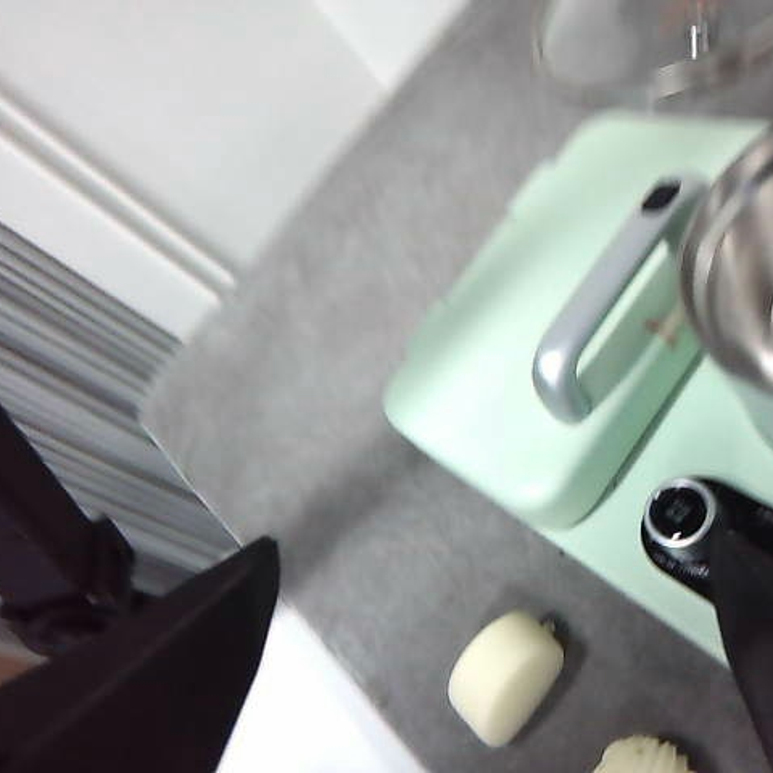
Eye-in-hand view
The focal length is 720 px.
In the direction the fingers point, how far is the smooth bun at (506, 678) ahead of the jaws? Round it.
about 19 centimeters
